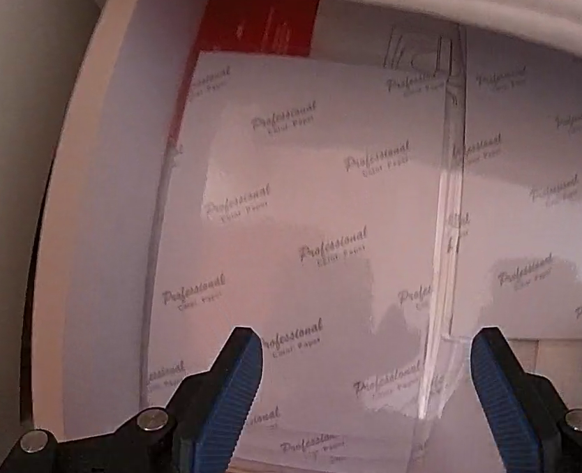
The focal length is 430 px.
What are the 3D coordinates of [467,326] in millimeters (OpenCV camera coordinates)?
(80, 43, 183)

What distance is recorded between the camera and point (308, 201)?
0.635ft

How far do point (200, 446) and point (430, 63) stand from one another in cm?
20.2

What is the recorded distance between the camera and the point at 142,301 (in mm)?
193

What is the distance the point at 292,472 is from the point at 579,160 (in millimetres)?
218

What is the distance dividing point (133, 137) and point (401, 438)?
0.179m

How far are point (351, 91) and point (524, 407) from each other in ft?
0.549

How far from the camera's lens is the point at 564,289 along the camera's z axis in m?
0.182

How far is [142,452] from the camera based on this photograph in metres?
0.069

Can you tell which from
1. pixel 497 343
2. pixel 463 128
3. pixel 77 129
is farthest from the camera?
pixel 463 128

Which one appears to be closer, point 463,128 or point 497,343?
point 497,343

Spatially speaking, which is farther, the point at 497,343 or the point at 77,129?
the point at 77,129

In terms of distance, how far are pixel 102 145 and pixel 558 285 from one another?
0.214 m

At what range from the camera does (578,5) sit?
9.2cm

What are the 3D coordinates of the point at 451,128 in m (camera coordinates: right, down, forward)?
(0.077, -0.053, 0.195)

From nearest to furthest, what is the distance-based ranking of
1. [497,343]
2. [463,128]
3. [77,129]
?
1. [497,343]
2. [77,129]
3. [463,128]

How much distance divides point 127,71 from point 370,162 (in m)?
0.115

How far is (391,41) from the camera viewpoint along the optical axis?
0.669 feet

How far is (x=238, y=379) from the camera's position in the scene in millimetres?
97

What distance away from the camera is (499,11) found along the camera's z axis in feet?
0.329

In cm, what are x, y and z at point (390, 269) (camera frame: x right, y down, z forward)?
(4.4, 1.5, 18.8)

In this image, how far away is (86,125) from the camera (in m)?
0.142
